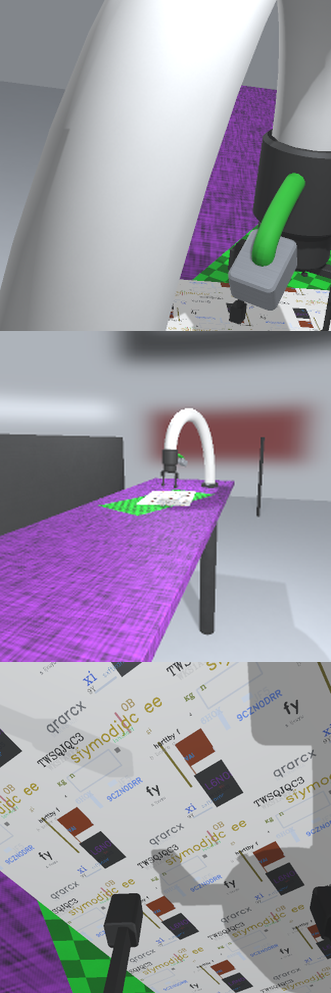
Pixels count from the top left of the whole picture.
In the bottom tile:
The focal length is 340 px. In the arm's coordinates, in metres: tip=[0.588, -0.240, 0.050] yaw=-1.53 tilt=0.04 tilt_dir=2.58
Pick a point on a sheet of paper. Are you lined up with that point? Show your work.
Sheet of paper: pixel (215, 794)
Going straight down, the gripper lands at: (220, 833)
Gap right in the picture ~ -0.002 m
Gap up in the picture ~ 0.021 m
Picture right, in the arm's axes = (cos(yaw), sin(yaw)) = (cos(-1.53), sin(-1.53)) = (0.041, -0.999)
Picture up, in the arm's axes = (-sin(yaw), cos(yaw)) = (0.999, 0.041)
Move = gap right * picture right + gap up * picture up = -0.002 * (0.041, -0.999) + 0.021 * (0.999, 0.041) = (0.021, 0.003) m
Target = tip + move = (0.588, -0.240) + (0.021, 0.003) = (0.609, -0.237) m
Distance to move = sqrt(0.021**2 + 0.003**2) = 0.021 m
Lined up (within 0.02 m)? 0.021 >= 0.02, so no
